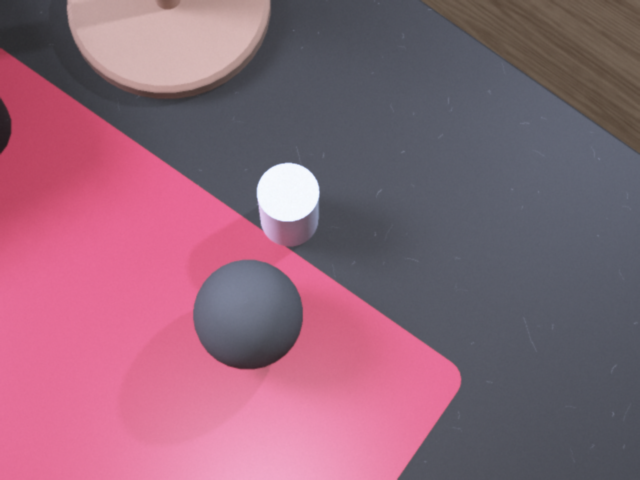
[INFO] depth reading for the cylinder at (288,204) (cm): 55.8
[INFO] the ball at (248,314) → the surface at (569,297) length (cm): 18.3
[INFO] farther object (the surface at (257,24) | the ball at (248,314)): surface at (257,24)
[INFO] dist the cylinder at (288,204) to the surface at (257,24) (cm): 12.7
[INFO] depth to the surface at (208,27) (cm): 62.2
